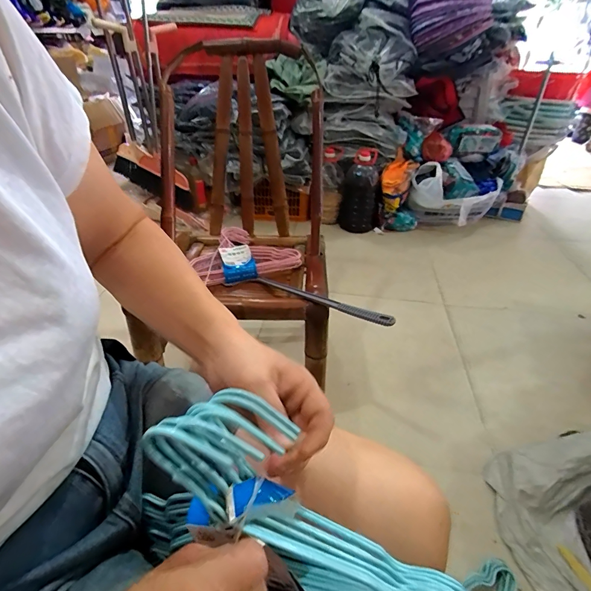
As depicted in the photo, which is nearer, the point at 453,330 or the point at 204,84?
the point at 453,330

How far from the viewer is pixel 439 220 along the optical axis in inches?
64.58

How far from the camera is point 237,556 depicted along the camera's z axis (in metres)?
0.193

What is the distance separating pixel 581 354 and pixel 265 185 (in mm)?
1325

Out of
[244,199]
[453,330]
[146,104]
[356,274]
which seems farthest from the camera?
[146,104]

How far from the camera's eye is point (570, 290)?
4.312 ft

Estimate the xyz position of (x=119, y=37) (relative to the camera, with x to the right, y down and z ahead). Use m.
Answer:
(-0.696, -1.019, 1.351)

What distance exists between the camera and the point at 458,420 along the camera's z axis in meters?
0.831

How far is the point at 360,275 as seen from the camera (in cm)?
135.8

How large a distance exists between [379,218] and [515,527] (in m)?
1.219

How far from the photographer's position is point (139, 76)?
1.444 m

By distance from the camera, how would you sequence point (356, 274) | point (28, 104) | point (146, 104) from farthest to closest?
point (146, 104), point (356, 274), point (28, 104)

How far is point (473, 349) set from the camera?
1.012 metres

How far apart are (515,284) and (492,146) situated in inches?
27.14

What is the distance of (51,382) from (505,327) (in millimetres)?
1226

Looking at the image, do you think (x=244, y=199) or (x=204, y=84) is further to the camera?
(x=204, y=84)

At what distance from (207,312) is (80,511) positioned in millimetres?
188

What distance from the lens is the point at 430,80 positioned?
57.08 inches

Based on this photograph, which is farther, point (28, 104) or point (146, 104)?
point (146, 104)

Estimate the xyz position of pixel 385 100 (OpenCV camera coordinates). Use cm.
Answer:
(40.8, -88.8, 156.0)

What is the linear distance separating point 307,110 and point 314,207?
905mm

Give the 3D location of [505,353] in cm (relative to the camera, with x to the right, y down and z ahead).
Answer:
(61.3, 16.9, 100.3)

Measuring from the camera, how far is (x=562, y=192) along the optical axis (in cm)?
225.2
